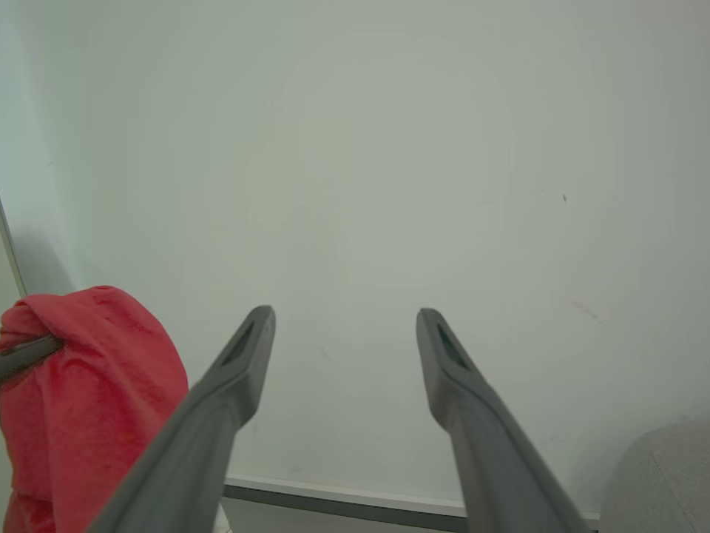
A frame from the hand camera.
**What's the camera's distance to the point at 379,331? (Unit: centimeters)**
Looks like 62.8 centimeters.

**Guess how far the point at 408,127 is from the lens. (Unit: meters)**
Roughly 0.546 meters from the viewpoint.

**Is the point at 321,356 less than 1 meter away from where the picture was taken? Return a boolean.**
true

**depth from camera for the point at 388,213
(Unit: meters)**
0.582 meters from the camera.

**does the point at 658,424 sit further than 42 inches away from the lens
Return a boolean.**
false

